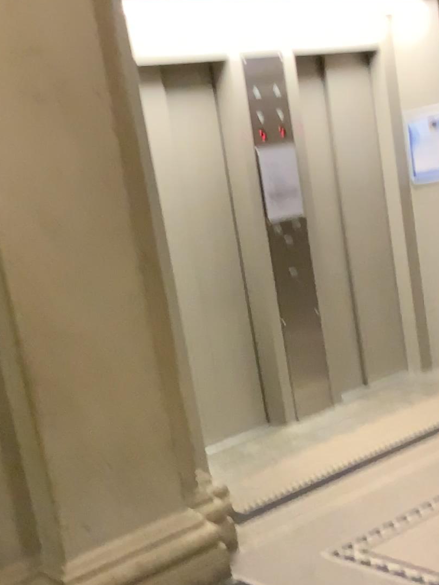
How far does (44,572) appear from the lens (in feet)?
9.44

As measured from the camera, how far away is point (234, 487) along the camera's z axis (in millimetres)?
4181

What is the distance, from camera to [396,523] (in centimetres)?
346

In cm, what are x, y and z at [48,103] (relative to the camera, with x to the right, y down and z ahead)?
(-58, -64, 290)

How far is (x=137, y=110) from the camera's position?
137 inches

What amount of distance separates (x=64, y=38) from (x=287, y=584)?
2.10 metres

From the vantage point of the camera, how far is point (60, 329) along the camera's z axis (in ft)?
9.58

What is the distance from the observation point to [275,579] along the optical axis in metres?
3.15

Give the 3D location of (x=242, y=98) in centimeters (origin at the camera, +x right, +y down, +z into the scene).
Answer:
(13, -112, 508)

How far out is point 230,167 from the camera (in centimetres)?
508

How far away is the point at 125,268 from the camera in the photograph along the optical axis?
10.2 feet

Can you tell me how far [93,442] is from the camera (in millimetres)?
2991

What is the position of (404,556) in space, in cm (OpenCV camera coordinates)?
(69, 98, 316)
